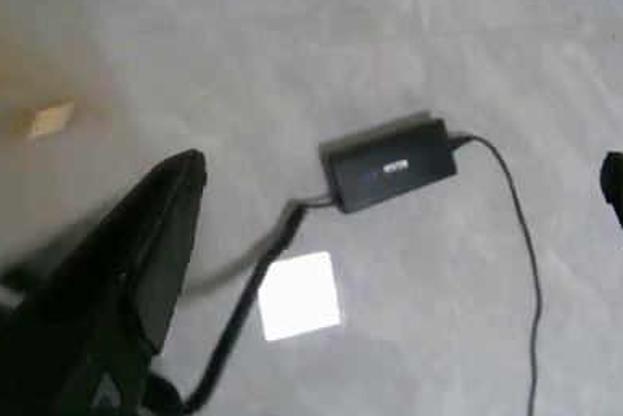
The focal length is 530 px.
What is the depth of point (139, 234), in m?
0.113
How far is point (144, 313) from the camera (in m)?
0.107
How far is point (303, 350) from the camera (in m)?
0.842
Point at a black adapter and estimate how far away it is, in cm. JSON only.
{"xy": [393, 162], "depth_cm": 81.7}
